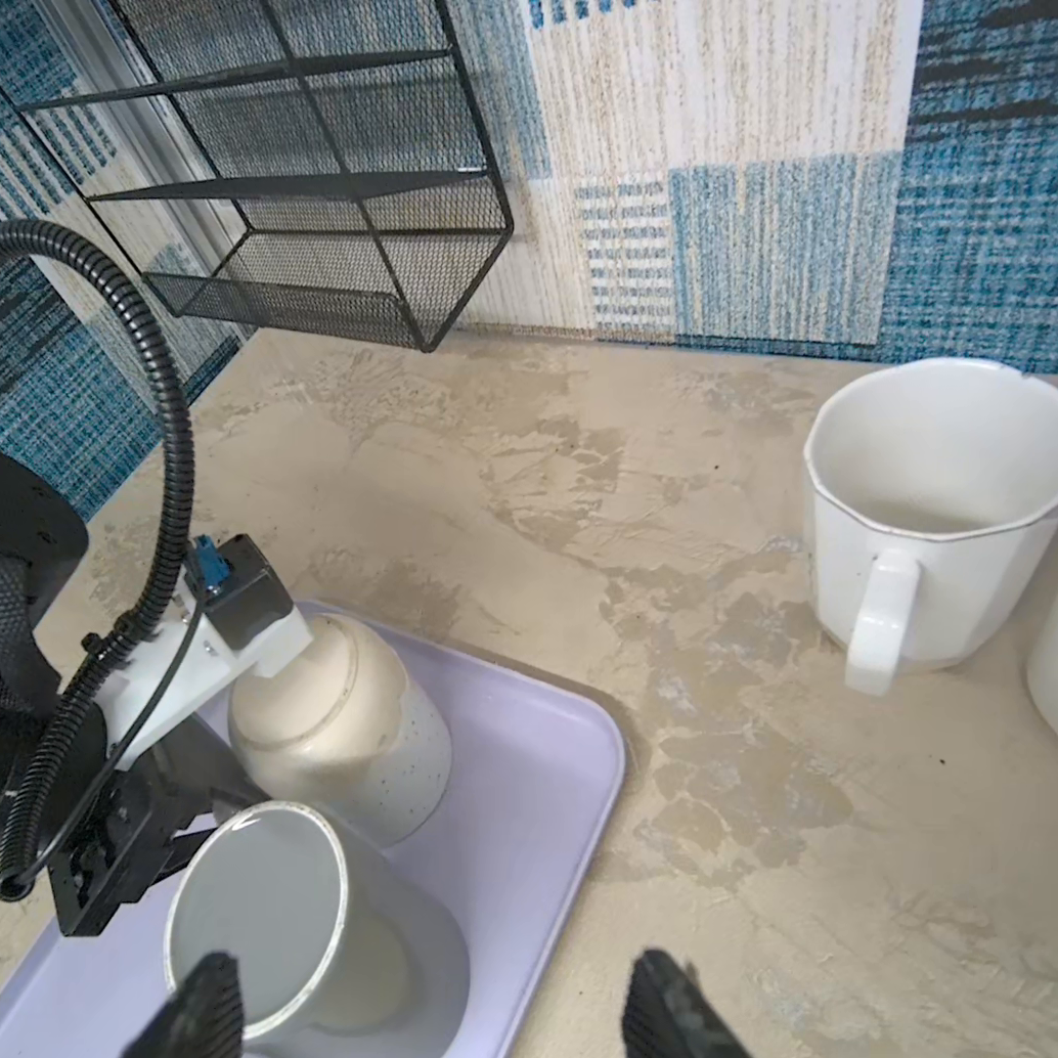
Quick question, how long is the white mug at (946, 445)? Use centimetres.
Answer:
12.1
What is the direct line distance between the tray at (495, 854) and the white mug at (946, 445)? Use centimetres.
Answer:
25.7
